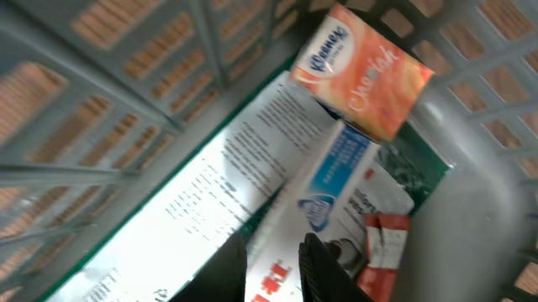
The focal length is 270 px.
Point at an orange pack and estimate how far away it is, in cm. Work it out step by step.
Pixel: (361, 75)
Opposite edges: (312, 39), (410, 108)
Apparent size = √((410 - 312)² + (108 - 39)²) = 120 px
Real size ≈ 7.3 cm
Distance = focal length · real size / apparent size = 270 · 7.3 / 120 = 16.4 cm
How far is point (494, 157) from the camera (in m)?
0.198
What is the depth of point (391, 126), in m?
0.167
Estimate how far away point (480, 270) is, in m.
0.199
